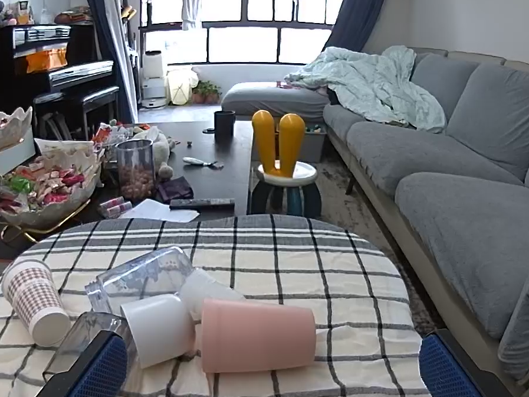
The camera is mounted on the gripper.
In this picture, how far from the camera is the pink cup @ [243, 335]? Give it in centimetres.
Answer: 31.9 cm from the camera.
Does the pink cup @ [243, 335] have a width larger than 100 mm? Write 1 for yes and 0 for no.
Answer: 0
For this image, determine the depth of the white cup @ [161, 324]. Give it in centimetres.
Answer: Depth: 32.9 cm.
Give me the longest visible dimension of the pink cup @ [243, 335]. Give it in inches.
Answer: I'd put the pink cup @ [243, 335] at 4.2 in.
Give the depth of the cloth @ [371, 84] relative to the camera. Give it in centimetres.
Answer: Somewhere near 227.5 cm.
